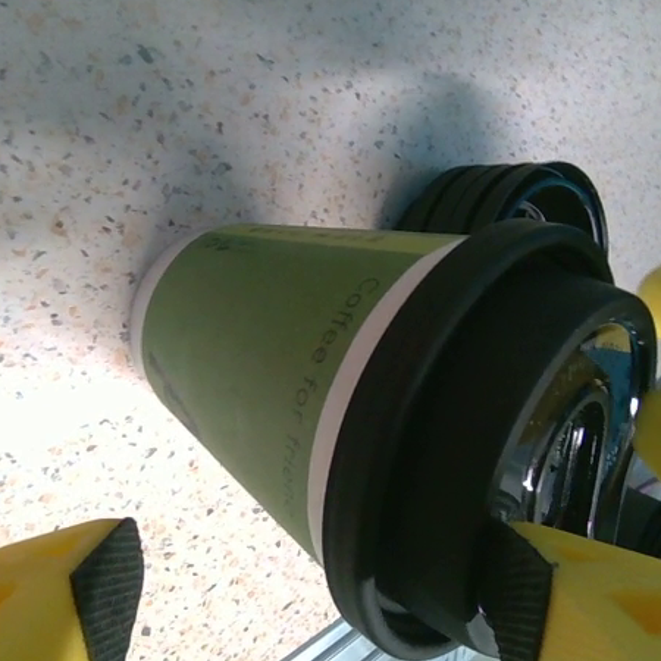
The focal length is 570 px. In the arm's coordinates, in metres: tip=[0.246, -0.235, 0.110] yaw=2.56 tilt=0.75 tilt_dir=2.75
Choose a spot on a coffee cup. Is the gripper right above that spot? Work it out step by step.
Coffee cup: pixel (275, 369)
Where the gripper would land: (311, 548)
Gap right in the image ≈ 0.008 m (measured parallel to the ground, though from here the point appears left of the landing spot)
Gap up in the image ≈ 0.024 m
Image right, in the arm's axes = (cos(yaw), sin(yaw)) = (cos(2.56), sin(2.56)) = (-0.836, 0.549)
Image up, in the arm's axes = (-sin(yaw), cos(yaw)) = (-0.549, -0.836)
Move = gap right × image right + gap up × image up = 0.008 × (-0.836, 0.549) + 0.024 × (-0.549, -0.836) = (-0.020, -0.016) m
Target = tip + move = (0.246, -0.235) + (-0.020, -0.016) = (0.226, -0.251) m
Length of the move = √((-0.020)² + (-0.016)²) = 0.026 m
Lined up (within 0.02 m)? 0.026 ≥ 0.02, so no
